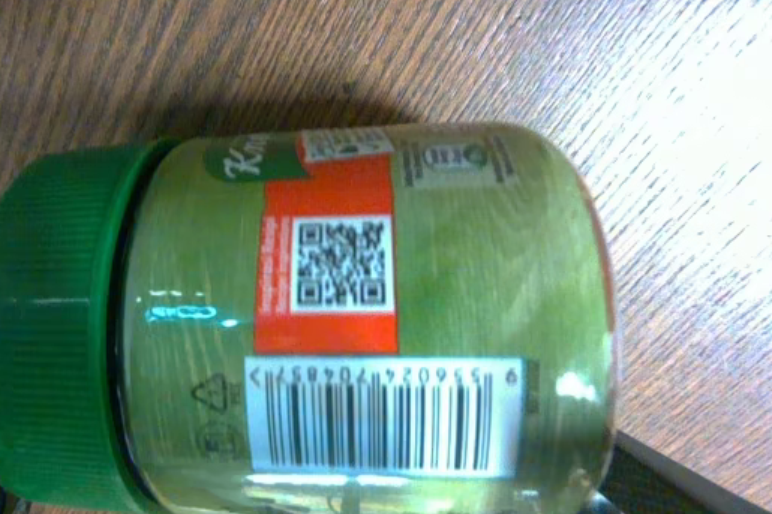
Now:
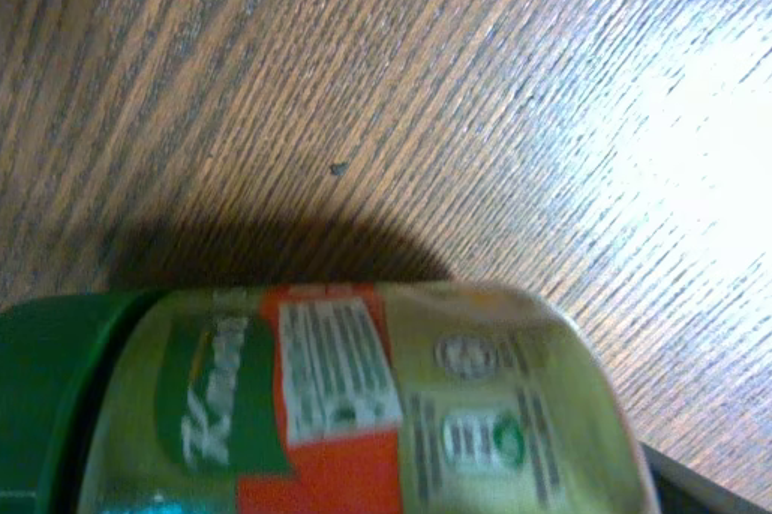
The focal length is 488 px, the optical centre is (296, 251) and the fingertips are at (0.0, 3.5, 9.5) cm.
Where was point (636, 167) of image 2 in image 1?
[611, 82]
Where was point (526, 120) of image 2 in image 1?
[515, 39]
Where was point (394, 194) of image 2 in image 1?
[399, 108]
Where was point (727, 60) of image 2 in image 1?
out of view
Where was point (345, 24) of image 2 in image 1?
out of view
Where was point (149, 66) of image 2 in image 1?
out of view
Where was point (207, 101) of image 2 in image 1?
[236, 25]
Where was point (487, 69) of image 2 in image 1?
out of view
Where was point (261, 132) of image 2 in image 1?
[283, 54]
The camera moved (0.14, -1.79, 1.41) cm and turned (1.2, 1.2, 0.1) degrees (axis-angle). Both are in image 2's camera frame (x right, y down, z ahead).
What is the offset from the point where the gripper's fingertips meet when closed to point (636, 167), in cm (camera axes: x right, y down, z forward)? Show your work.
Same point in image 1: (611, 82)
Lens distortion: small
With the camera's turn undone = (611, 82) rotated by (-1.2, -1.2, -0.1) degrees = (594, 95)
Disparity in y = 95 - 167 = -72 px
Pixels from centre = 95 - 251 = -156 px
Depth = (focal length × move down - pixels from centre × move ahead) / disparity = (488 × (-1.79) - (-156) × 1.41) / (-72) = (-873.52 - (-219.96)) / (-72) = -653.56 / (-72) = 9.1 cm
Right of the camera = (x - centre x) × depth / focal length = (636 - 296) × 9.1 / 488 = 6.3 cm
Down from the camera = (y - centre y) × depth / focal length = (167 - 251) × 9.1 / 488 = -1.6 cm
From the fingertips = (right, down, depth) - fingertips = (6.3, -1.6, 9.1) - (0.0, 3.5, 9.5) = (6.3, -5.1, -0.4) cm
Between the fingers? no
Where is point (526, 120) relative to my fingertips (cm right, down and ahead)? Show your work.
Same point in image 1: (515, 39)
Lens distortion: small
With the camera's turn undone = (515, 39) rotated by (-1.2, -1.2, -0.1) degrees = (501, 53)
Disparity in y = 53 - 120 = -67 px
Pixels from centre = 53 - 251 = -198 px
Depth = (focal length × move down - pixels from centre × move ahead) / disparity = (488 × (-1.79) - (-198) × 1.41) / (-67) = (-873.52 - (-279.18)) / (-67) = -594.34 / (-67) = 8.9 cm
Right of the camera = (x - centre x) × depth / focal length = (526 - 296) × 8.9 / 488 = 4.2 cm
Down from the camera = (y - centre y) × depth / focal length = (120 - 251) × 8.9 / 488 = -2.4 cm
From the fingertips = (right, down, depth) - fingertips = (4.2, -2.4, 8.9) - (0.0, 3.5, 9.5) = (4.2, -5.9, -0.6) cm
Between the fingers? no
